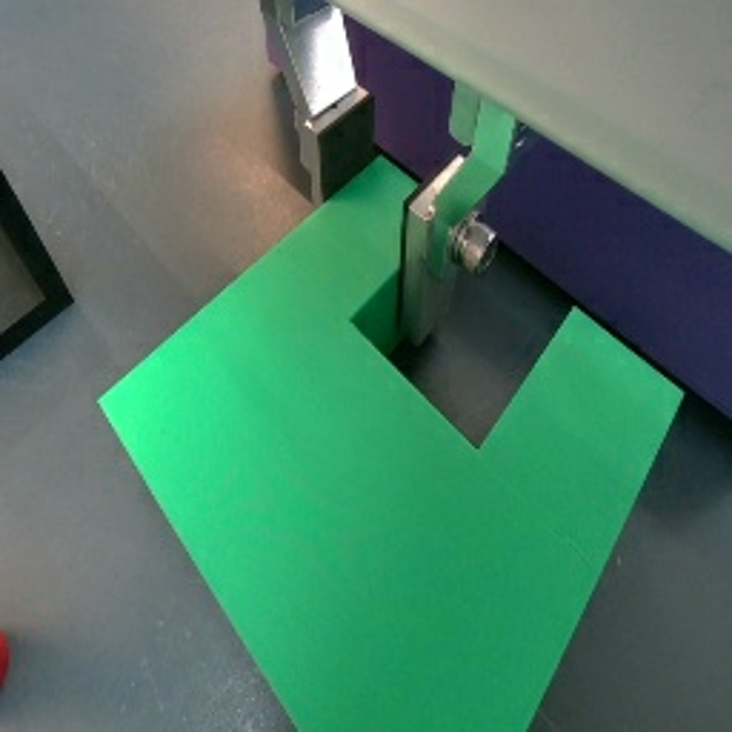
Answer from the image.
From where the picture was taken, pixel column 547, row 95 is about 63 mm away.
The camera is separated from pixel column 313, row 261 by 125 mm.
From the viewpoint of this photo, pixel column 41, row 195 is 173 mm away.
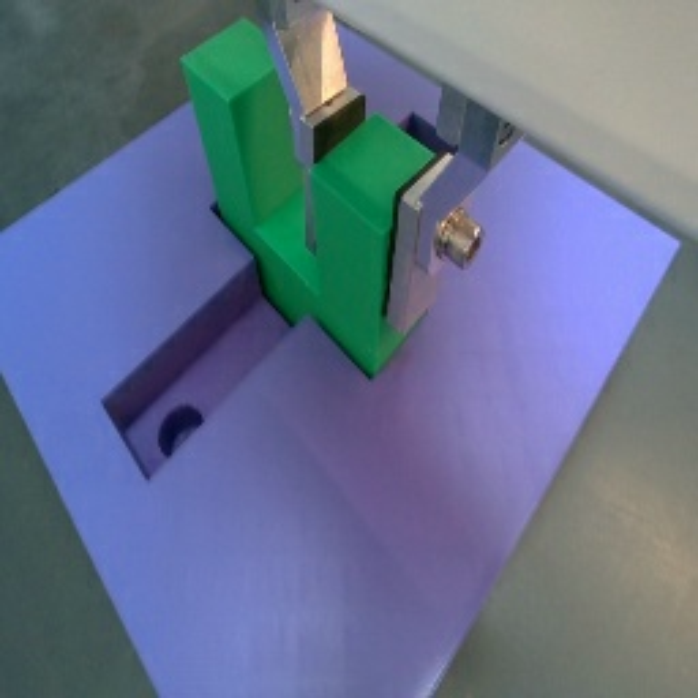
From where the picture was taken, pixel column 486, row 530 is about 135 mm away.
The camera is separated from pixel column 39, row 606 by 180 mm.
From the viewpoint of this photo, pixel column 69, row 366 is 166 mm away.
